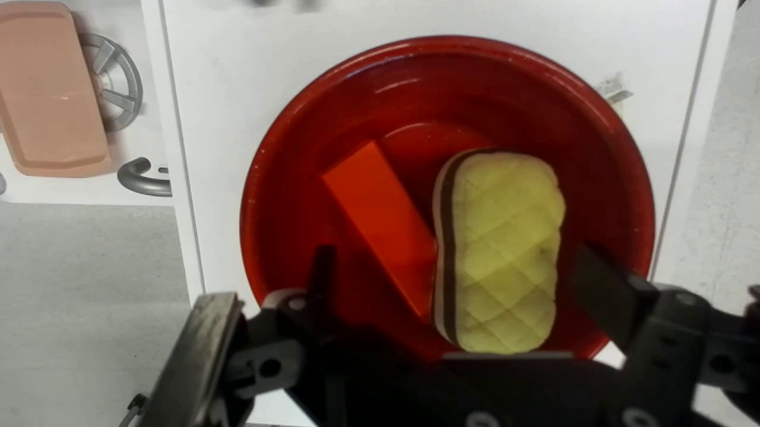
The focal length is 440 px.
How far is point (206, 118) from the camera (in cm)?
21.7
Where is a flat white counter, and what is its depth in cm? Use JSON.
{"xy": [65, 193], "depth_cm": 65.7}
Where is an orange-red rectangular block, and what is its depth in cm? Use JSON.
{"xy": [380, 222], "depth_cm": 20.1}
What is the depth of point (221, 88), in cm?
21.2
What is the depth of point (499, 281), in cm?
16.4
